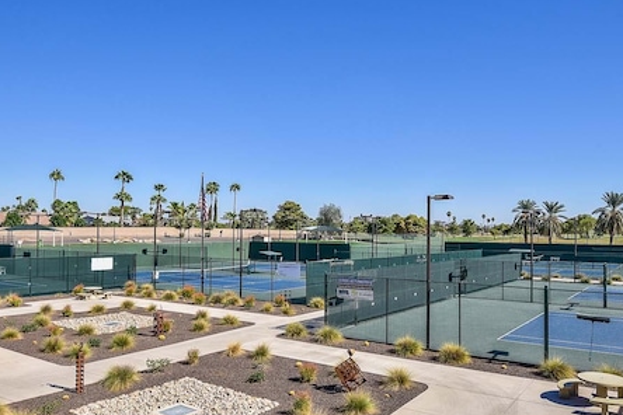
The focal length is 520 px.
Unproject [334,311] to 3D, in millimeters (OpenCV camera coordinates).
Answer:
(957, 4392, 21742)

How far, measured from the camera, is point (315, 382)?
14.0 m

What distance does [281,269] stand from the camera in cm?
3945

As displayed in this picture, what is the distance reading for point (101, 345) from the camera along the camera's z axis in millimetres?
18032

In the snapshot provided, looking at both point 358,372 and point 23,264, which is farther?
point 23,264

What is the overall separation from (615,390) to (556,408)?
109 inches

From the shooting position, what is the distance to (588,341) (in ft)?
71.4

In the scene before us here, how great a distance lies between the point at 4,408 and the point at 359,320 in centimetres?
1519

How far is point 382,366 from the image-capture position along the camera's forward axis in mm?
15713

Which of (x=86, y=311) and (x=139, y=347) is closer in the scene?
(x=139, y=347)

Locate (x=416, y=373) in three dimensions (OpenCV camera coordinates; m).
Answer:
(2.99, 4.79, 14.93)

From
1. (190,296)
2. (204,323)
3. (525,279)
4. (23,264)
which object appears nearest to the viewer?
(204,323)

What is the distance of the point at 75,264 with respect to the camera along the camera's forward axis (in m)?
33.8

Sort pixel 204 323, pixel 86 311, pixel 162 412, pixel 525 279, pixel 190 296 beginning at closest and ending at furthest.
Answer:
pixel 162 412, pixel 204 323, pixel 86 311, pixel 190 296, pixel 525 279

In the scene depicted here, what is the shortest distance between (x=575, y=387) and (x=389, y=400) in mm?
4719

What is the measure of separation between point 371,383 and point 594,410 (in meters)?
5.26

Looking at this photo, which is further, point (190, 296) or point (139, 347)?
point (190, 296)

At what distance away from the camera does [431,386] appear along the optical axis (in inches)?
540

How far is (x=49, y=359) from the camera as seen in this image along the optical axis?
1605cm

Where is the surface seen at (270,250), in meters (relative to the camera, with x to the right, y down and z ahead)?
(-5.43, 5.68, 68.06)

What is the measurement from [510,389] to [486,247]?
66.2 meters

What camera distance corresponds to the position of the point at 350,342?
19257mm

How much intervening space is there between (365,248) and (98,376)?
50.2 meters
